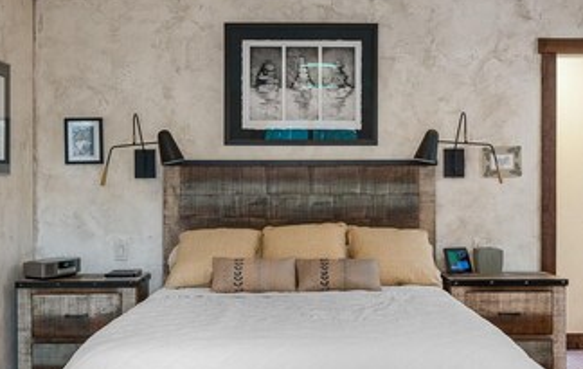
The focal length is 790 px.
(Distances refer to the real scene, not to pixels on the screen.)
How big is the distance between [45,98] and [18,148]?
1.35 ft

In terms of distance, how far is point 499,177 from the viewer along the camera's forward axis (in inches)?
198

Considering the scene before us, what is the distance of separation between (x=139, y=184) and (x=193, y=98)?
0.65 metres

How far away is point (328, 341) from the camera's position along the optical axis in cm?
266

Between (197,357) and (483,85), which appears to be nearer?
(197,357)

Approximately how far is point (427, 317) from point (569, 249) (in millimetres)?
3693

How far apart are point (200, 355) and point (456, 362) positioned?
0.82 meters

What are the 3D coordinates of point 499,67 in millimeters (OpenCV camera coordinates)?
(1338, -751, 5066)

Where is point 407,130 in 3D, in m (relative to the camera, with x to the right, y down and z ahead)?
(0.75, -0.35, 5.06)

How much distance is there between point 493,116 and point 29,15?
301 centimetres

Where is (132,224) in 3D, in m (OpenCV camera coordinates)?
(-1.02, 0.26, 5.06)

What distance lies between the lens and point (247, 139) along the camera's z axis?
16.5 feet

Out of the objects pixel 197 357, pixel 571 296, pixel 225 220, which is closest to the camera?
pixel 197 357

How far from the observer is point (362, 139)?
5.04m

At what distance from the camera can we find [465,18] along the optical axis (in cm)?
507

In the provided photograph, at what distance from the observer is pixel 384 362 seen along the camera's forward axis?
98.5 inches

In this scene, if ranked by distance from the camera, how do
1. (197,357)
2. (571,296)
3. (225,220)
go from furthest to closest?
(571,296) → (225,220) → (197,357)

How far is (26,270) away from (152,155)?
104 cm

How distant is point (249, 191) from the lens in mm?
4910

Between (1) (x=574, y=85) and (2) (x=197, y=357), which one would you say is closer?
(2) (x=197, y=357)

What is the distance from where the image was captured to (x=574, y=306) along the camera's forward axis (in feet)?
20.8

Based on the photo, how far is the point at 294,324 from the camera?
3.00 meters
